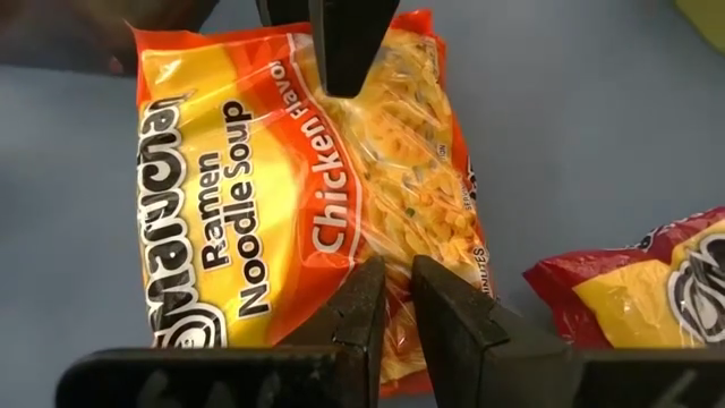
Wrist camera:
> Distance of the spot at <278, 329> from camera < 7.4cm? Yes or no?
no
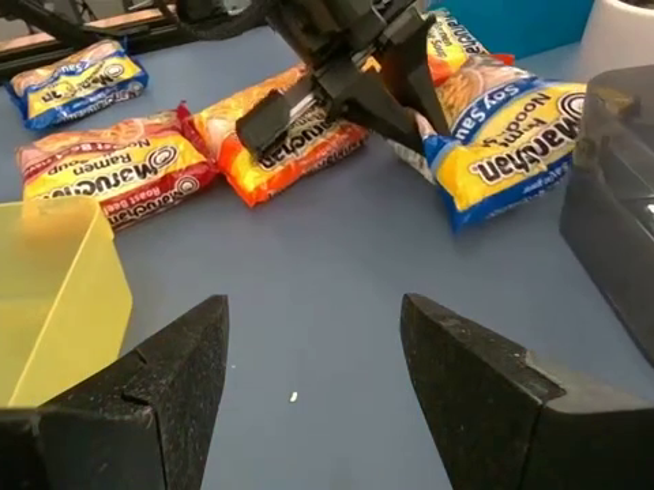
> Distance of the spot at <266, 125> from camera < 40cm? Yes or no?
yes
